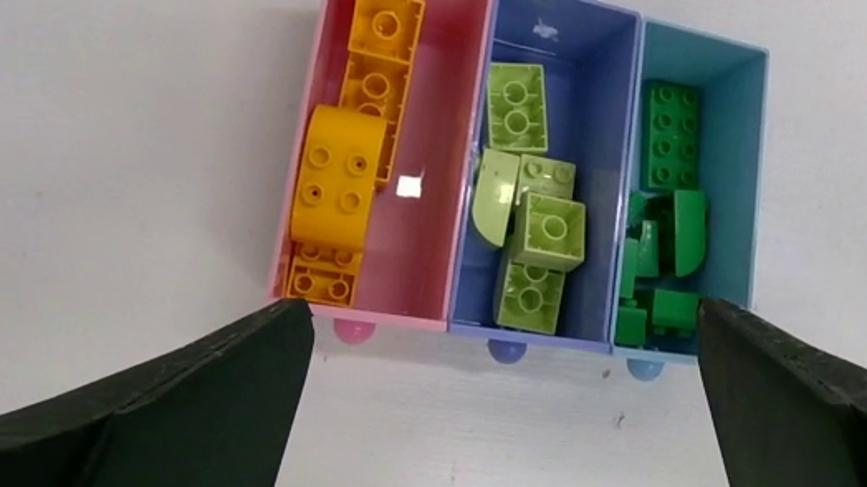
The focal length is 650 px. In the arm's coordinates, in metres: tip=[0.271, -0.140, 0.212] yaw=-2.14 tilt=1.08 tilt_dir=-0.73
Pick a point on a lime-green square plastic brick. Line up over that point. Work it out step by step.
Lime-green square plastic brick: at (550, 224)
Going straight down, the gripper lands at: (425, 329)
Offset right in the picture ~ 0.067 m
Offset up in the picture ~ 0.053 m
Picture right, in the arm's axes = (cos(yaw), sin(yaw)) = (cos(-2.14), sin(-2.14)) = (-0.539, -0.842)
Picture up, in the arm's axes = (-sin(yaw), cos(yaw)) = (0.842, -0.539)
Move = offset right * picture right + offset up * picture up = 0.067 * (-0.539, -0.842) + 0.053 * (0.842, -0.539) = (0.009, -0.085) m
Target = tip + move = (0.271, -0.140) + (0.009, -0.085) = (0.280, -0.225) m
Distance to move = sqrt(0.009**2 + (-0.085)**2) = 0.085 m
Lined up before moving (within 0.02 m)? 0.085 >= 0.02, so no
